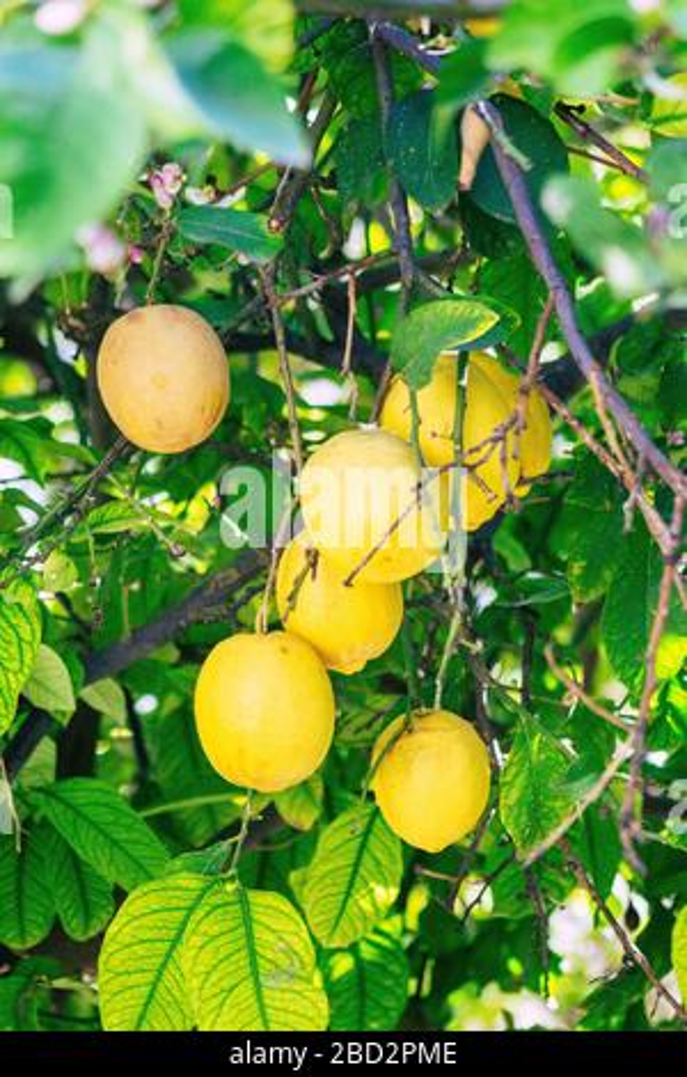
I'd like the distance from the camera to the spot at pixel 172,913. Depth: 1317 millimetres.
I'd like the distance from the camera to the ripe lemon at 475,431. Depth: 1223 millimetres.
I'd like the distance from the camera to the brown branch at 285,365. Depth: 1221 millimetres.
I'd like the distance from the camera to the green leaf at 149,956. Depth: 1309 millimetres.
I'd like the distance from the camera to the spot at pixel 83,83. Depth: 782 millimetres.
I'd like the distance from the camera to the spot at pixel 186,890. Depth: 1326 millimetres.
